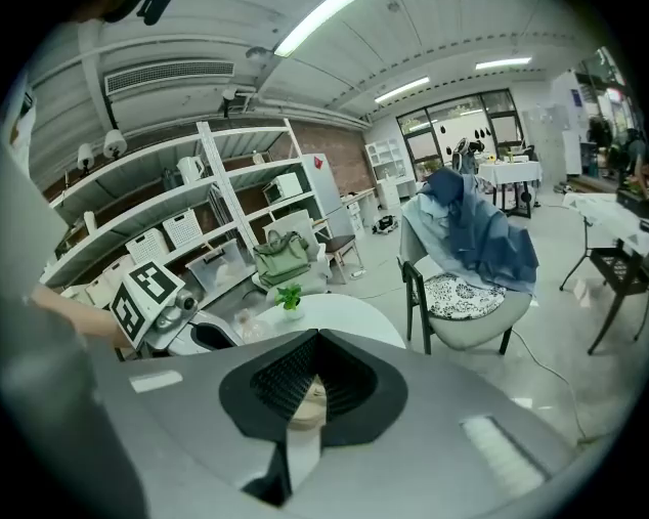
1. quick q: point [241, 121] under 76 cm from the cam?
no
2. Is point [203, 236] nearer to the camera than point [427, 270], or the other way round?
point [427, 270]
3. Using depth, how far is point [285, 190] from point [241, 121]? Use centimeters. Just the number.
150
